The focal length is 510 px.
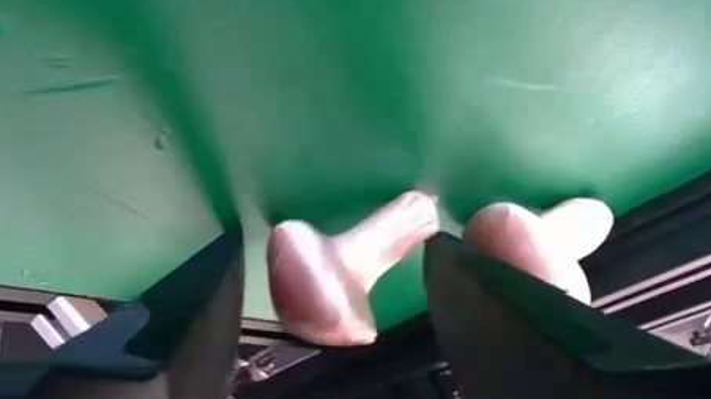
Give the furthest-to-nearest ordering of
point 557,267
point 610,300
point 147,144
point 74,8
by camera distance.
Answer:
1. point 610,300
2. point 557,267
3. point 147,144
4. point 74,8

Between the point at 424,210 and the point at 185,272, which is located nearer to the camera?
the point at 185,272

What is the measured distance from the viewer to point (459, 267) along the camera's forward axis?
0.300 ft

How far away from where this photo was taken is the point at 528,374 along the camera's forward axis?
7.3 cm

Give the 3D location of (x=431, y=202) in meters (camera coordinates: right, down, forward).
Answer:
(0.015, 0.000, 0.109)

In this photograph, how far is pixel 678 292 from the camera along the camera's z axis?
16.3cm

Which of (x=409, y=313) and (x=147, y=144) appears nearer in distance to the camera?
(x=147, y=144)

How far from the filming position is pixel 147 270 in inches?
4.65

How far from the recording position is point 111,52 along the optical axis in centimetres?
6.4

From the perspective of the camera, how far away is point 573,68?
8.5 cm

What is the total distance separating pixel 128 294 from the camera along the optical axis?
12.7cm

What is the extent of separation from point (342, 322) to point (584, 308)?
0.048 meters

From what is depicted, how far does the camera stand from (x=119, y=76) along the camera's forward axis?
6.8 centimetres

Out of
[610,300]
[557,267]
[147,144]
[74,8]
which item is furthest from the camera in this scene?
[610,300]

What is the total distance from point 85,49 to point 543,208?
10.2 cm

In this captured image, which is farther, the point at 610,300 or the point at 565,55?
the point at 610,300

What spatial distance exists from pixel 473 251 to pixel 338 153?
3.1 centimetres

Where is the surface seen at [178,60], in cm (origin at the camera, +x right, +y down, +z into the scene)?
(-2.4, -1.9, 6.8)

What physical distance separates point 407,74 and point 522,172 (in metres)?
0.042

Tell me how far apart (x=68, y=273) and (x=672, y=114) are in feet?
0.428

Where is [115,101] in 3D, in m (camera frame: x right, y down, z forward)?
(-0.035, -0.014, 0.072)

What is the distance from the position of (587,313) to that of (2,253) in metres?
0.107

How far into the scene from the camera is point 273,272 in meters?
0.106
